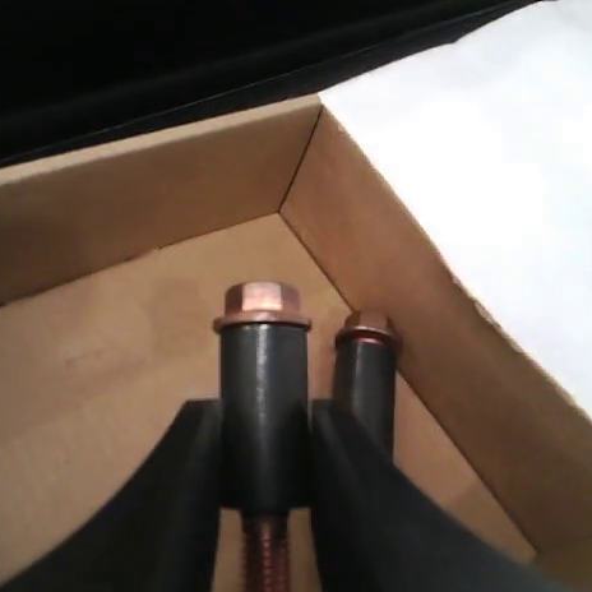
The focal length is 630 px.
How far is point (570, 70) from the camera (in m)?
0.357
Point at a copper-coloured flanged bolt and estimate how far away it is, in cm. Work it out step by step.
Pixel: (258, 300)
Edges: (225, 307), (300, 303)
Size in pixels = √((300 − 225)² + (307 − 303)²) = 75 px
Real size ≈ 1.5 cm
Depth = focal length × real size ÷ size in pixels = 630 × 1.5 ÷ 75 = 12.6 cm
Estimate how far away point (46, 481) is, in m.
0.161
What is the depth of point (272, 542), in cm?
10.7
